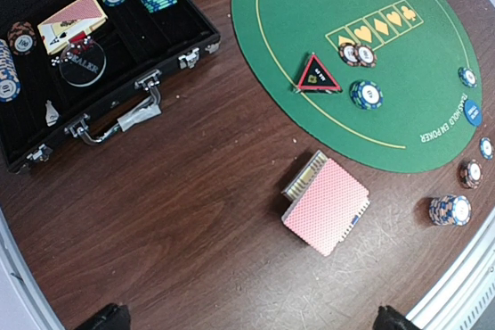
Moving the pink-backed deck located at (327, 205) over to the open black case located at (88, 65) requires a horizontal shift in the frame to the left.
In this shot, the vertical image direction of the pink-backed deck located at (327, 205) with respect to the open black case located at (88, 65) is down.
